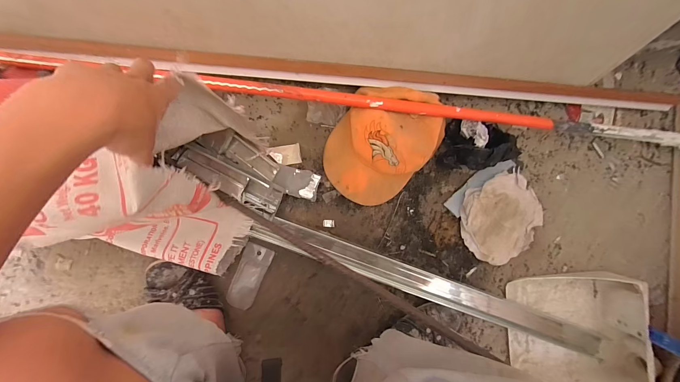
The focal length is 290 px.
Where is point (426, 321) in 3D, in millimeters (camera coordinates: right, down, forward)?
(110, 166, 364)

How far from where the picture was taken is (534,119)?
0.537 m

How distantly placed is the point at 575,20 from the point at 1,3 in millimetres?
857

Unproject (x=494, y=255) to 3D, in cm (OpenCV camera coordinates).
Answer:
(31.4, 13.0, 58.3)

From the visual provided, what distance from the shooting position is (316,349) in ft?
1.820

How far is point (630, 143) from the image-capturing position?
0.617 meters

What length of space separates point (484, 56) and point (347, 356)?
0.598 meters

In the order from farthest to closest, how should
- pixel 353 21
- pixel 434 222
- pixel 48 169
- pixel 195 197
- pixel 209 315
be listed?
pixel 434 222
pixel 209 315
pixel 353 21
pixel 195 197
pixel 48 169

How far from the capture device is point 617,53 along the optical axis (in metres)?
0.487

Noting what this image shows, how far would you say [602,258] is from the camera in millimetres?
609

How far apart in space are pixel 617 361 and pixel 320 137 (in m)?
0.753

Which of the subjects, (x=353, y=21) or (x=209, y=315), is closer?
(x=353, y=21)

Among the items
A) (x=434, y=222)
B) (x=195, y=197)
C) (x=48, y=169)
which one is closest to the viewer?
(x=48, y=169)

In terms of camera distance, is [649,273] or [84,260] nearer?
[84,260]

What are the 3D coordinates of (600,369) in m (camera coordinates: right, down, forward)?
(0.541, 0.370, 0.597)

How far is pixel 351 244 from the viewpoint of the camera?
539mm

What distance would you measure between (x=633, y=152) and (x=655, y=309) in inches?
13.42

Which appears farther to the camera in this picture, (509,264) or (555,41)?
(509,264)

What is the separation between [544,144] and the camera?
1.979 feet

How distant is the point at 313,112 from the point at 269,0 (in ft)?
0.597

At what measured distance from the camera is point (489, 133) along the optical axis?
532mm

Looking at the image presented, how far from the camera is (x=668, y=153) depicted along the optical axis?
0.623 meters

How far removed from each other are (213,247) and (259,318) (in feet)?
0.579
